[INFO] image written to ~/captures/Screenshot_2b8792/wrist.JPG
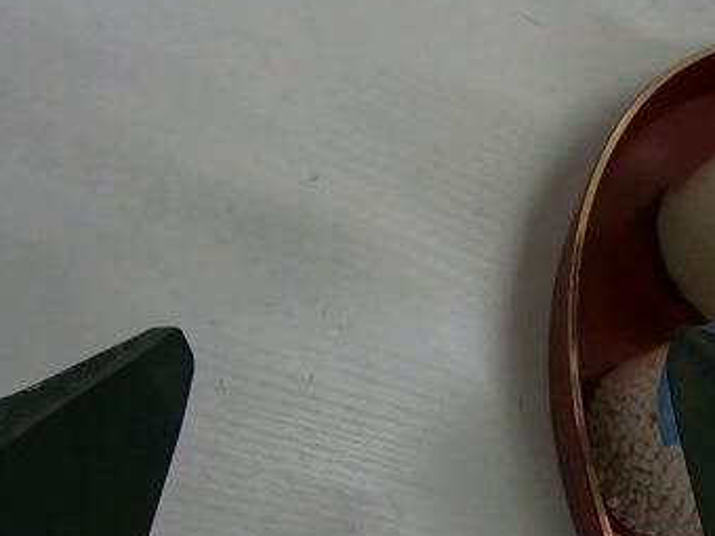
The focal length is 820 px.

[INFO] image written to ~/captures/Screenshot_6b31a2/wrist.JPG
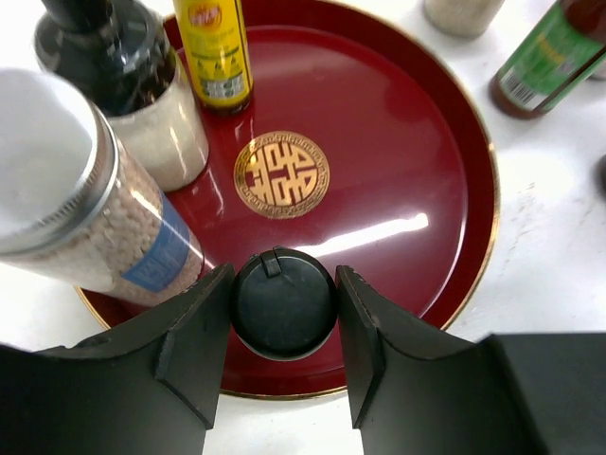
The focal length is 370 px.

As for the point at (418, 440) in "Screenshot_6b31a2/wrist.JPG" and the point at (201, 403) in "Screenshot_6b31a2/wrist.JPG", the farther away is the point at (201, 403) in "Screenshot_6b31a2/wrist.JPG".
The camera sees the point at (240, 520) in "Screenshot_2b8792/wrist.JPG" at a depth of 21 cm.
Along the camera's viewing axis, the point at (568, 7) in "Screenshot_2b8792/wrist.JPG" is 31 cm out.
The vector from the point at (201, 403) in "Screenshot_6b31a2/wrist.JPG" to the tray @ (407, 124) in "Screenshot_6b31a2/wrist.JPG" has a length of 26 cm.
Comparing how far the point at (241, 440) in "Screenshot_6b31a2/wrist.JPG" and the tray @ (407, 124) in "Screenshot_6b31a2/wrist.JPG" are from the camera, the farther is the tray @ (407, 124) in "Screenshot_6b31a2/wrist.JPG".
